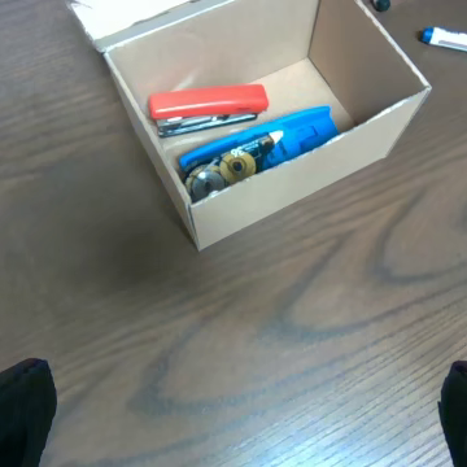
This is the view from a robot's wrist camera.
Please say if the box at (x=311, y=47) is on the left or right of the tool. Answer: Right
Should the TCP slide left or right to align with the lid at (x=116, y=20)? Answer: Left
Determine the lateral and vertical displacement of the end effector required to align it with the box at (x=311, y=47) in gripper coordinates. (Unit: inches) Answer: 2.5 inches to the right, then 2.2 inches up
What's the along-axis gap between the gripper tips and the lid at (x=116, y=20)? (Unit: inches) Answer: 15.3 inches
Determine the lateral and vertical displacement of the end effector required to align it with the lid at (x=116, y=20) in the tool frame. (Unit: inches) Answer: 5.0 inches to the left, then 3.2 inches up
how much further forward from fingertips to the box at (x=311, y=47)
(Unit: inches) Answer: 14.6 inches
